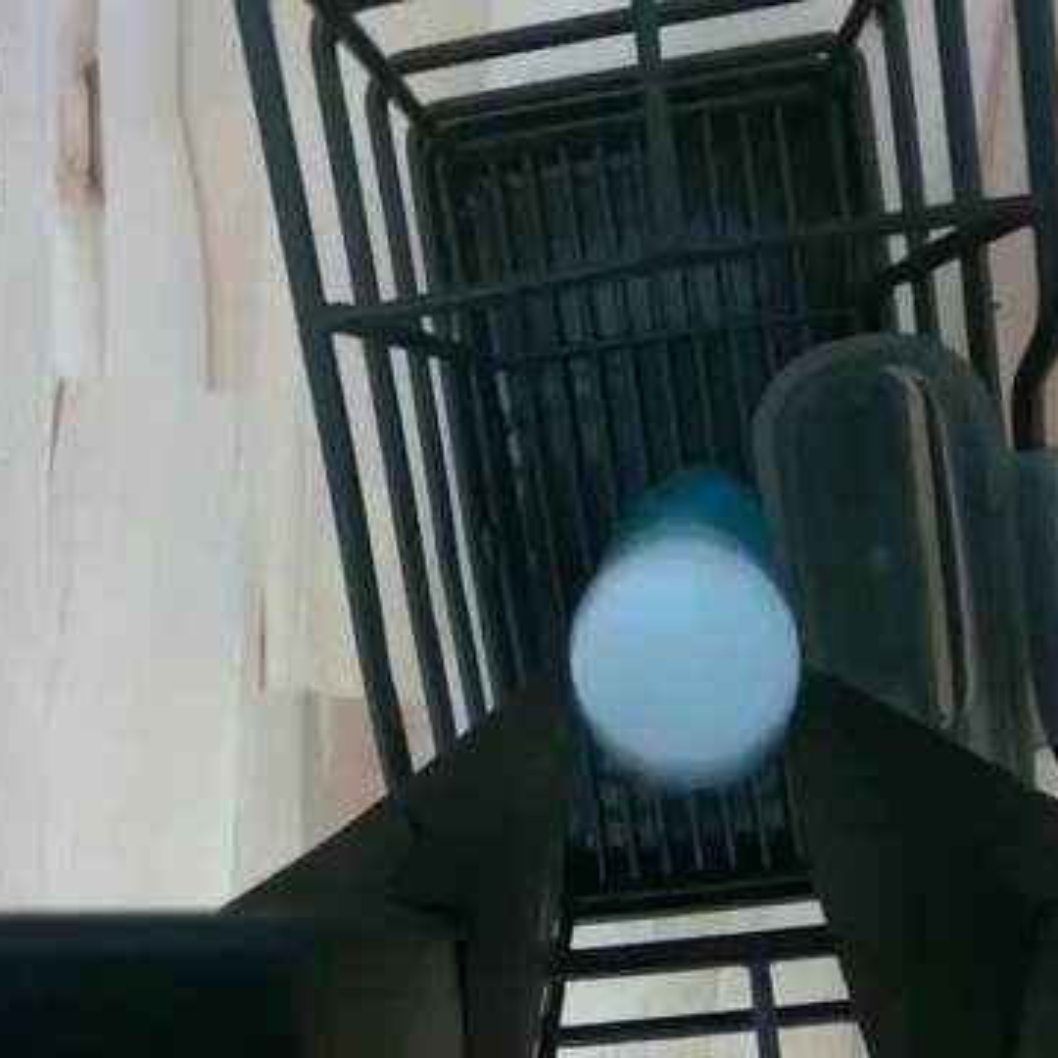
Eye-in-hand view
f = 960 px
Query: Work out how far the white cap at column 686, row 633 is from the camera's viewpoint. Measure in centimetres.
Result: 8.8
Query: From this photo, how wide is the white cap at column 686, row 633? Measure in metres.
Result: 0.021
